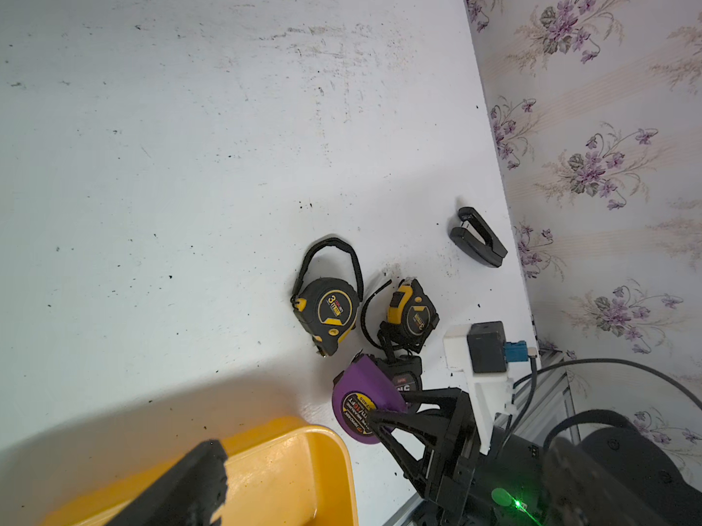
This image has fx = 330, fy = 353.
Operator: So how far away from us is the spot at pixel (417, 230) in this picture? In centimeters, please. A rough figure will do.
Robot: 45 centimeters
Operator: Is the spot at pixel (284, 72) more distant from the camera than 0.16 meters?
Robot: yes
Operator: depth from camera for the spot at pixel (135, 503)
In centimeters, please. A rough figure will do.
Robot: 7 centimeters
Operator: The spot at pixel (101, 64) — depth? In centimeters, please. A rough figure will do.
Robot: 29 centimeters
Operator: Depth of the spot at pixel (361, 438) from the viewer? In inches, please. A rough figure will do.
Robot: 13 inches
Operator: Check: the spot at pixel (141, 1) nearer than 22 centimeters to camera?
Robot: no
